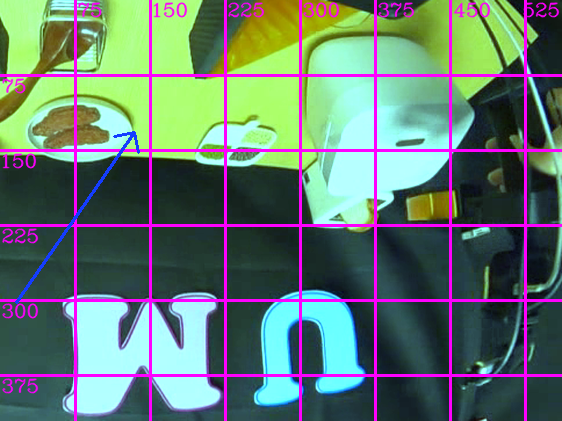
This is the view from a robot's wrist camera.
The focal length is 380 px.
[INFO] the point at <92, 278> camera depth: 710 millimeters.
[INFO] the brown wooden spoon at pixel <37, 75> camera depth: 314 millimeters.
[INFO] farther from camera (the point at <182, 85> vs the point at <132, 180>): The point at <132, 180>.
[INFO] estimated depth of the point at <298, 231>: 1003 millimeters.
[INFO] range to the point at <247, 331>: 839 millimeters.
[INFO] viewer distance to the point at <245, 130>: 732 millimeters.
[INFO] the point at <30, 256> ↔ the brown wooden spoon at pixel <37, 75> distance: 533 millimeters.
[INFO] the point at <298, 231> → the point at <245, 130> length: 378 millimeters.
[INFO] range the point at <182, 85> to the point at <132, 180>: 373 millimeters.
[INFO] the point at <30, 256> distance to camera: 658 millimeters.
